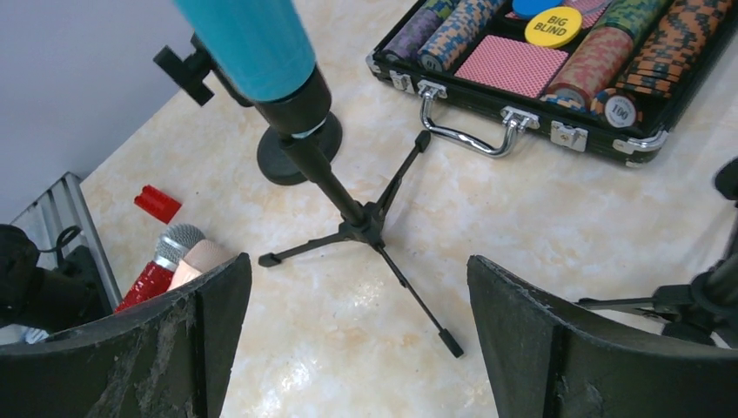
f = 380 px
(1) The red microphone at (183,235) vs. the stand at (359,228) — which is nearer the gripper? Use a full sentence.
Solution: Between the red microphone at (183,235) and the stand at (359,228), my fingertips are closest to the stand.
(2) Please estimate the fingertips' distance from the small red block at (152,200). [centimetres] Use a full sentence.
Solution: The small red block at (152,200) sits 43.5 centimetres from the gripper's fingertips.
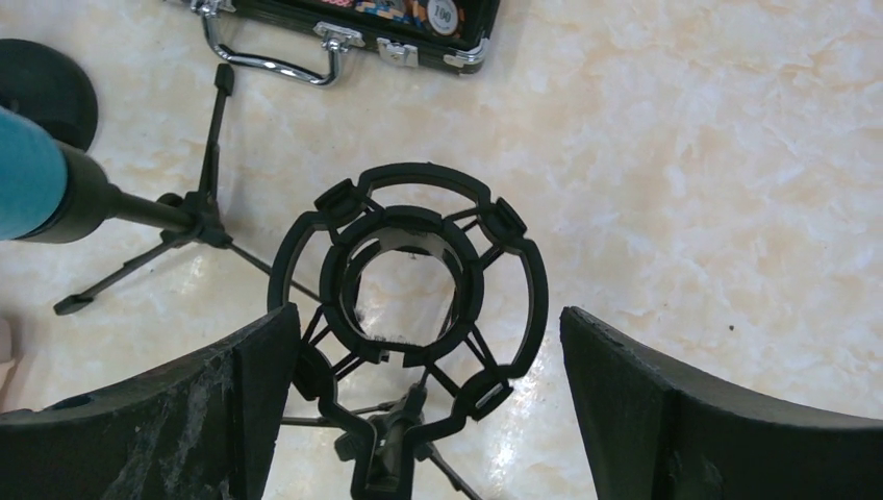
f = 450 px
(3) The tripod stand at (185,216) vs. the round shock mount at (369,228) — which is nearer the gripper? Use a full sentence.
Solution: Between the tripod stand at (185,216) and the round shock mount at (369,228), my fingertips are closest to the round shock mount.
